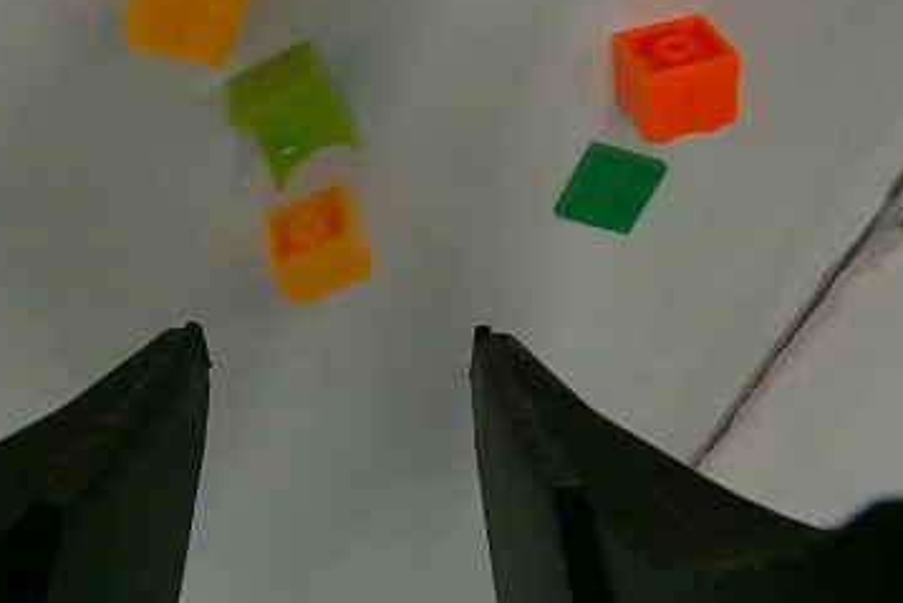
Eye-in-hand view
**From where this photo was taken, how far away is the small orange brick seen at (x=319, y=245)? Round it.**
17 cm

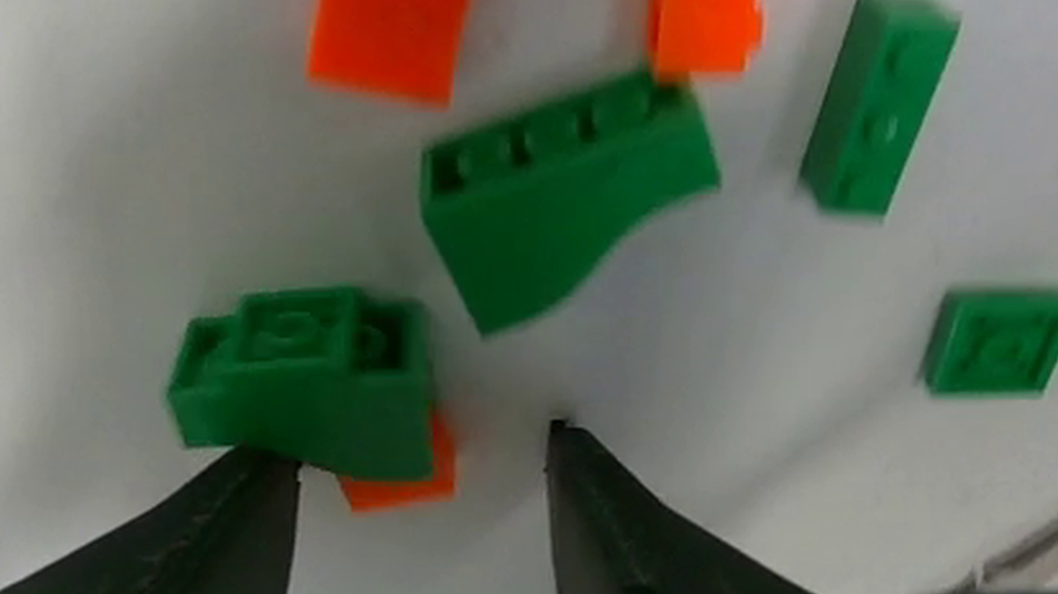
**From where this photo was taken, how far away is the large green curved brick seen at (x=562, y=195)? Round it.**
11 cm

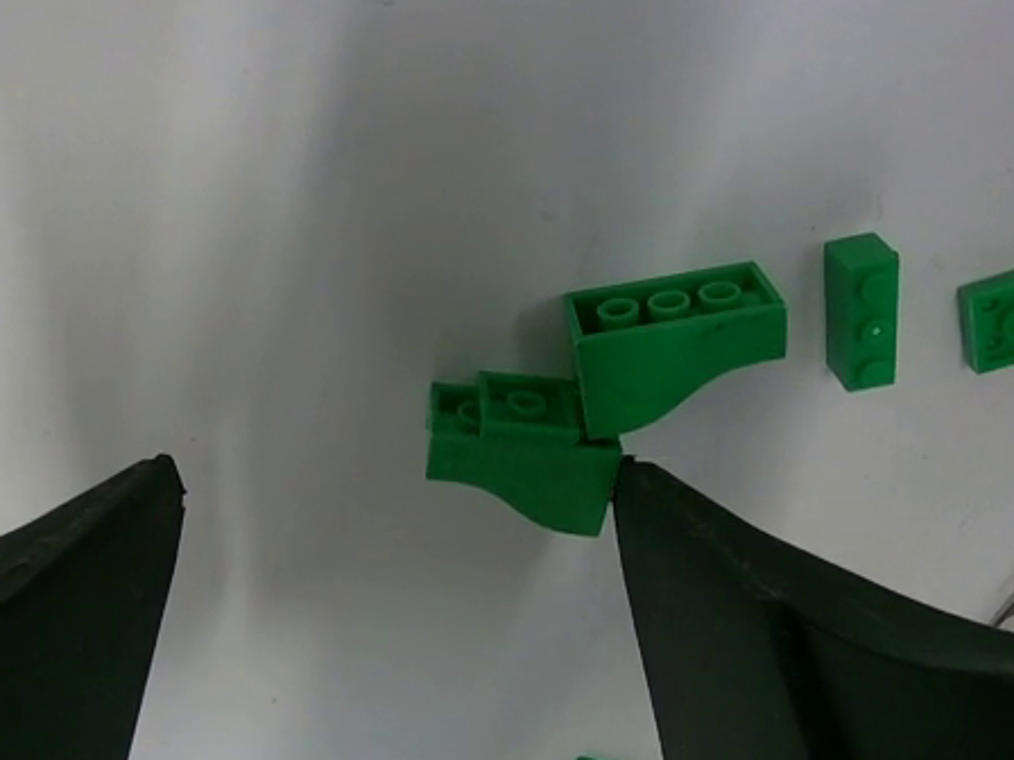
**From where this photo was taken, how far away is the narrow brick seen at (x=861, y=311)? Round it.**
14 cm

